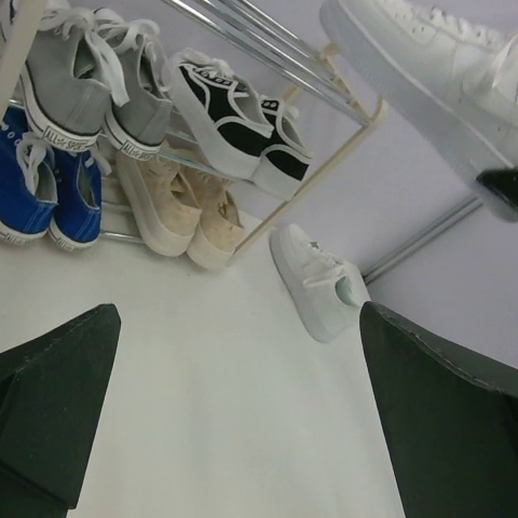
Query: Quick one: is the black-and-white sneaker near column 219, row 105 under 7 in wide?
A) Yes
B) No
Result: A
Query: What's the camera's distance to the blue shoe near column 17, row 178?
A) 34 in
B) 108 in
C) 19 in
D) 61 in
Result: C
